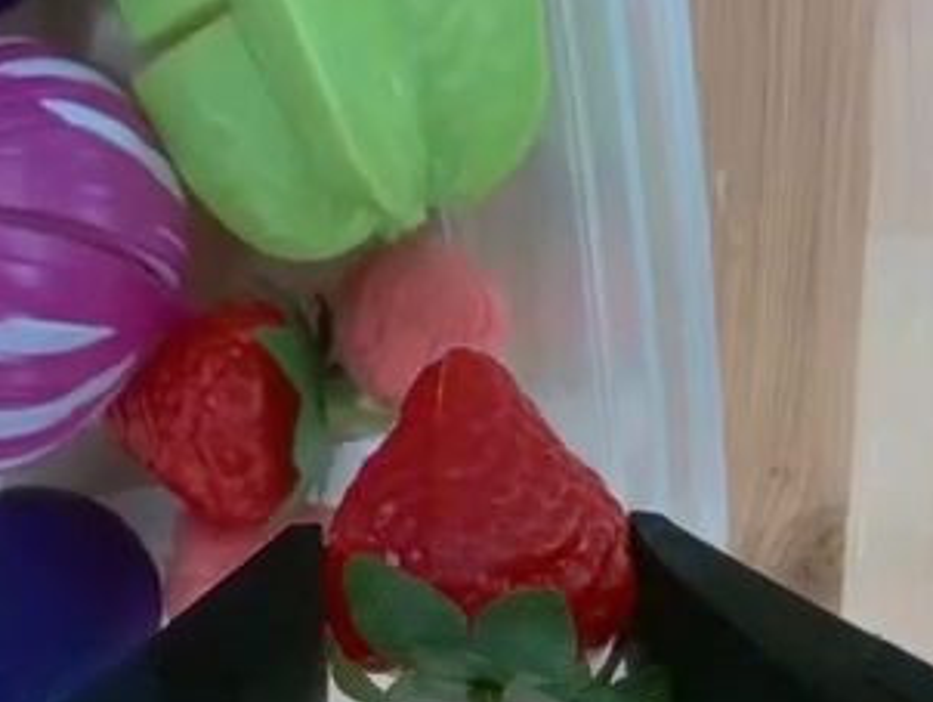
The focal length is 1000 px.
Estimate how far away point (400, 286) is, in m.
0.14
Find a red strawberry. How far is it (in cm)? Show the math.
Location: (214, 415)
Endpoints: (168, 485), (314, 339)
Span in the image = √((314 − 168)² + (485 − 339)²) = 206 px
Real span ≈ 2.8 cm
Distance from the camera = focal length × real span ÷ span in the image = 1000 × 2.8 ÷ 206 = 13.6 cm
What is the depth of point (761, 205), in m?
0.17
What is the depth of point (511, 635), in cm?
8.6
